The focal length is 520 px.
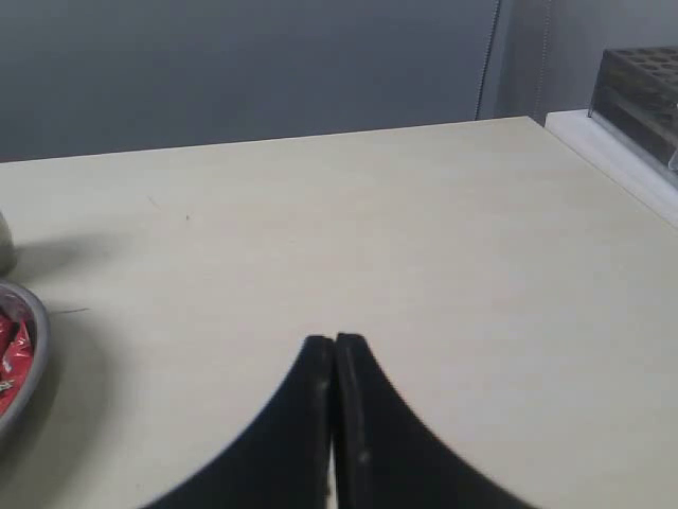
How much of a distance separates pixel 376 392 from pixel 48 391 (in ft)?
1.08

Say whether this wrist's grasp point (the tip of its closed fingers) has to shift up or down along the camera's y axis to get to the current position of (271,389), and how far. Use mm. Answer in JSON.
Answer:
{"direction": "down", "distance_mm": 71}

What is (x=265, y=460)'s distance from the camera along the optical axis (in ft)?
0.23

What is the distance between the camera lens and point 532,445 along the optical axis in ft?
0.99

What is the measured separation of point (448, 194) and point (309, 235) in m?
0.16

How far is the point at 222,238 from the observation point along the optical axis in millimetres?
485

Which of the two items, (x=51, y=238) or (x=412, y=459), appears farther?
(x=51, y=238)

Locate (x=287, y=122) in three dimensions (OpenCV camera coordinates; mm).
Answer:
(-90, -198, 946)

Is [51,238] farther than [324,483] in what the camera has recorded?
Yes

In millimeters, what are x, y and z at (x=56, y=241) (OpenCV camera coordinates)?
(-260, 9, 489)

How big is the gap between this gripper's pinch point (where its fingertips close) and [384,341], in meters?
0.26

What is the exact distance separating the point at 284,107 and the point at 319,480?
907 mm

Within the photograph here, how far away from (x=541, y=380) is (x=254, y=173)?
1.229 feet

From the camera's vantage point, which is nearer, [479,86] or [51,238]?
[51,238]

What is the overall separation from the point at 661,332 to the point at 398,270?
0.631 feet

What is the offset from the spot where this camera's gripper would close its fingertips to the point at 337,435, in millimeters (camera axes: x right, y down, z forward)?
(1, 5, -26)

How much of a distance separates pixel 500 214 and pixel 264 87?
542 millimetres

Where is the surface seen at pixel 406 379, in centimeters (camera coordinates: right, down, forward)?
(4.5, 9.6, 34.3)

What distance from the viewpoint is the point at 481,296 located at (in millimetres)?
408

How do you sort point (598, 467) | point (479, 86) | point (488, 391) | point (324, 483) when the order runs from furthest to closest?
point (479, 86), point (488, 391), point (598, 467), point (324, 483)

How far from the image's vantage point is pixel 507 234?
475mm

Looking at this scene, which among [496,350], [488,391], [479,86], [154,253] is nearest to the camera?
[488,391]

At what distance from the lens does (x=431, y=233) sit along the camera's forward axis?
0.48 m

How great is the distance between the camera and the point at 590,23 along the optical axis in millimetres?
836

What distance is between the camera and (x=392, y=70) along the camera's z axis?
94.4 centimetres

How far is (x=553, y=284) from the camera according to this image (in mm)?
417

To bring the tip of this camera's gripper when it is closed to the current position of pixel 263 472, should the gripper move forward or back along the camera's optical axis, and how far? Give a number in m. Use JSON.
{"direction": "back", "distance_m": 0.054}
